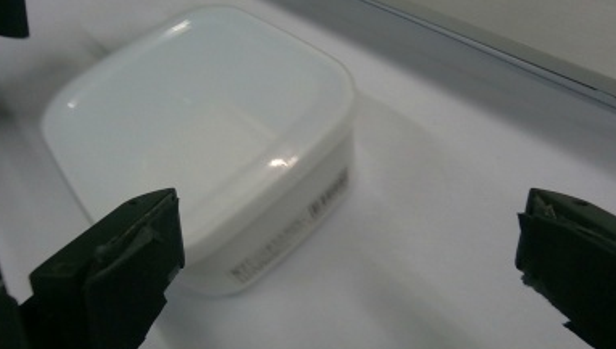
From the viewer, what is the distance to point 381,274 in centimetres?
16.2

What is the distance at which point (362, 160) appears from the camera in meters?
0.200

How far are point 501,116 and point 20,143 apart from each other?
1.070 ft

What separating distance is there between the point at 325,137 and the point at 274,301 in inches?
3.71

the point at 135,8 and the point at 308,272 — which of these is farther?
the point at 135,8

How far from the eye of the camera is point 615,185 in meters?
0.164

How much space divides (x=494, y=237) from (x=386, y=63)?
0.446ft

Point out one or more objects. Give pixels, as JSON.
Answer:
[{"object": "box", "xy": [201, 124]}]

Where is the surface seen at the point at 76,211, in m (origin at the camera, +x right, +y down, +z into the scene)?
(-0.140, 0.023, 0.215)

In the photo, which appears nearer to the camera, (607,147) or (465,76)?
(607,147)

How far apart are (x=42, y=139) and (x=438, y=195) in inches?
10.77

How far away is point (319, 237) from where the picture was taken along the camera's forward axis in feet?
0.585

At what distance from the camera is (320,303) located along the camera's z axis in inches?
6.31

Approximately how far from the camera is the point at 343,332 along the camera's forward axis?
0.152 metres

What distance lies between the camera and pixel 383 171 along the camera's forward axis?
0.632 feet

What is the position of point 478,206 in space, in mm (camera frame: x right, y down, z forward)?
(85, 16, 171)

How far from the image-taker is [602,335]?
2.50 inches

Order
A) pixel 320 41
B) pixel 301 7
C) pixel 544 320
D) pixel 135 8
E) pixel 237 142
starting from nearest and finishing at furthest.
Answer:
pixel 544 320 < pixel 237 142 < pixel 320 41 < pixel 301 7 < pixel 135 8
